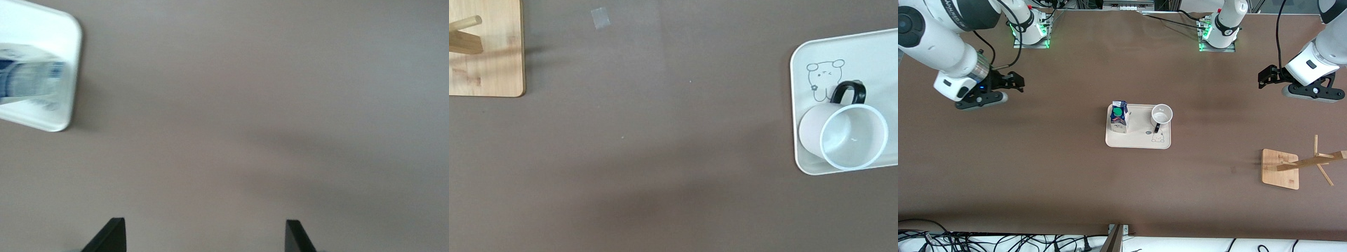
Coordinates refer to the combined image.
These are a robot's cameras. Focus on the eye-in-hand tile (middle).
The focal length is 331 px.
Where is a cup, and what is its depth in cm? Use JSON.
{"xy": [848, 135], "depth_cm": 54.2}
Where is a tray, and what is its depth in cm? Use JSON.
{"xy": [804, 67], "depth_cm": 52.1}
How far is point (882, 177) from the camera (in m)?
0.553
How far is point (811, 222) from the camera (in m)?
0.571
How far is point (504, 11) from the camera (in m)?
0.510
